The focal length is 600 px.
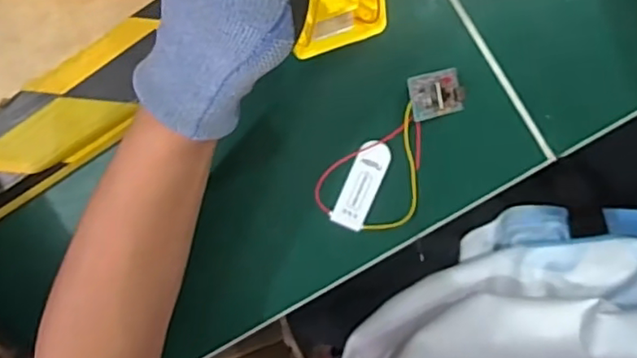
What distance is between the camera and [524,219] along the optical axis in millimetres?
477

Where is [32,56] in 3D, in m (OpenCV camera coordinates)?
(-0.181, -0.078, 0.374)

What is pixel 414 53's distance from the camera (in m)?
0.37

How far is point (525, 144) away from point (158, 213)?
0.23m

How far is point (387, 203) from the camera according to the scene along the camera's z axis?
385 mm

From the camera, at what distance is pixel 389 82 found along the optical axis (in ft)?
1.24

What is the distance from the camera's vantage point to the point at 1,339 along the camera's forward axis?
0.40 meters

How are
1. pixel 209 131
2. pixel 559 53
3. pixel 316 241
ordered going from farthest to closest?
pixel 316 241
pixel 559 53
pixel 209 131

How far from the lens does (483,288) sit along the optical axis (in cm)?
46.0

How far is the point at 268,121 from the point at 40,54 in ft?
0.49

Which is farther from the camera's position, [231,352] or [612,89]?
[231,352]

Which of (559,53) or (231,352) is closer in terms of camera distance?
(559,53)

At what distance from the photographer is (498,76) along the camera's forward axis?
36.3 centimetres

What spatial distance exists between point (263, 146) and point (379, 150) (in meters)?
0.07

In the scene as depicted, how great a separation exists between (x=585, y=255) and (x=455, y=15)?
8.09 inches

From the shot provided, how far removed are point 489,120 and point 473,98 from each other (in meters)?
0.02

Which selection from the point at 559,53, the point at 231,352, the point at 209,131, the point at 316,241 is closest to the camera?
the point at 209,131

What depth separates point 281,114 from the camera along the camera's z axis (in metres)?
0.38

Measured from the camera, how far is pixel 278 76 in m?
0.37

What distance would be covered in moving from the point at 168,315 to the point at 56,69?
16.5cm

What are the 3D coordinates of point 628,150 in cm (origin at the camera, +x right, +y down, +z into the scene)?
(25.4, -2.6, 50.2)

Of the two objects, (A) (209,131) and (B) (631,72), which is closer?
(A) (209,131)

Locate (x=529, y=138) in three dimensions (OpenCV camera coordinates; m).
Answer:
(0.129, -0.026, 0.372)
